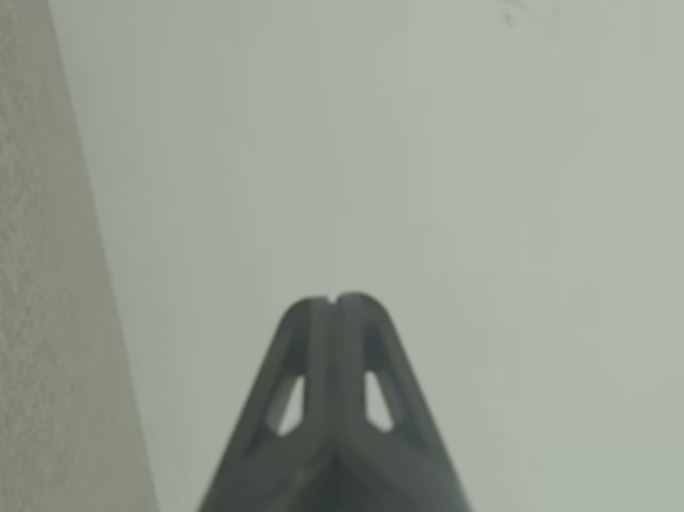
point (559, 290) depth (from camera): 27.6 inches
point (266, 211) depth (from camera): 25.8 inches
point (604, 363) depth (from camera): 29.5 inches
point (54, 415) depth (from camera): 14.0 inches
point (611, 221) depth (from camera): 26.2 inches
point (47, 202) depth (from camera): 14.0 inches
